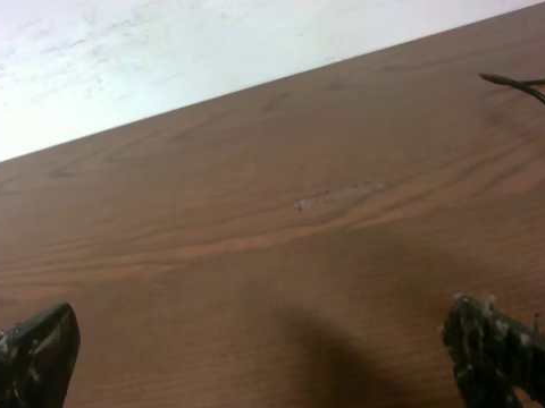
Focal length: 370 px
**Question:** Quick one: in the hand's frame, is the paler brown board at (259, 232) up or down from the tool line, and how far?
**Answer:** 8.7 cm down.

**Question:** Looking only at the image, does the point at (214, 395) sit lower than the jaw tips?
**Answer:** Yes.

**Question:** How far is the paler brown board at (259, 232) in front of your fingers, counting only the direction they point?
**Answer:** 21.1 cm.

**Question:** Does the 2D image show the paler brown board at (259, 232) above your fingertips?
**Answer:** Yes.

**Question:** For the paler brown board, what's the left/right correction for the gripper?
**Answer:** 0.3 cm right.

